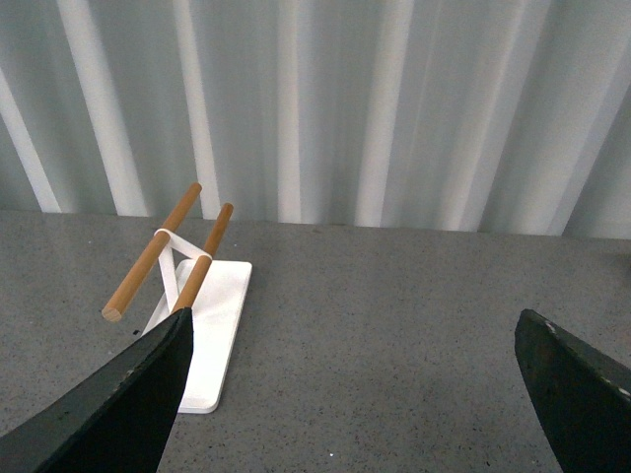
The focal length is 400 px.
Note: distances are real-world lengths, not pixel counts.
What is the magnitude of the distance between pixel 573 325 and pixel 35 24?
84.1 centimetres

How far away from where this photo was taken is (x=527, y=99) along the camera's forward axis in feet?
1.945

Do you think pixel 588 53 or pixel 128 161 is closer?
pixel 588 53

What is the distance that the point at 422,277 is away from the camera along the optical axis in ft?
1.919

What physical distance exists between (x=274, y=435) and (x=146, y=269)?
0.192 metres

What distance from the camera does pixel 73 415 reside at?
6.3cm

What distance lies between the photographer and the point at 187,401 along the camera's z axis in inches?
15.13

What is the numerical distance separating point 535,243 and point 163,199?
2.192ft

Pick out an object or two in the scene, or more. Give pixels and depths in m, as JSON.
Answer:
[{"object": "stand", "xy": [212, 325], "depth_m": 0.472}]

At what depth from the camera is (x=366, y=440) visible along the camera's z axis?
36.1 cm

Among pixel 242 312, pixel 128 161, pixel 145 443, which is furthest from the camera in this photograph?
pixel 128 161

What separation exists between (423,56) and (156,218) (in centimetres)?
51.5

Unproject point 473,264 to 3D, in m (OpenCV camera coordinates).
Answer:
(0.251, 0.035, 0.622)

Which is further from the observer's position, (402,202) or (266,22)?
(402,202)

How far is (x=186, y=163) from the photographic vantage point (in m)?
0.663

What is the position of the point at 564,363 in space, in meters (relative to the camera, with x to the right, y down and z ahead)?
(0.052, 0.025, 0.081)

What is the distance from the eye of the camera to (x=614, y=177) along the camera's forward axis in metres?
0.657

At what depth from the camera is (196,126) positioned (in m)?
0.608
